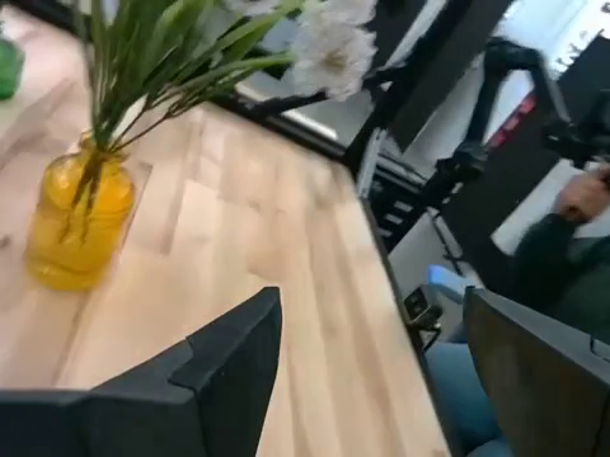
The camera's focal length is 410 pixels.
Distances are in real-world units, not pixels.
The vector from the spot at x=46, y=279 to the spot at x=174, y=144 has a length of 30.9 centimeters.
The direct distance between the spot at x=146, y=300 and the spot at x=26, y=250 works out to 10.4 centimeters.
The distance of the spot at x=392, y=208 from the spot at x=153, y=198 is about 60.1 centimeters.
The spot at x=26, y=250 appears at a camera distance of 36.1 centimeters.
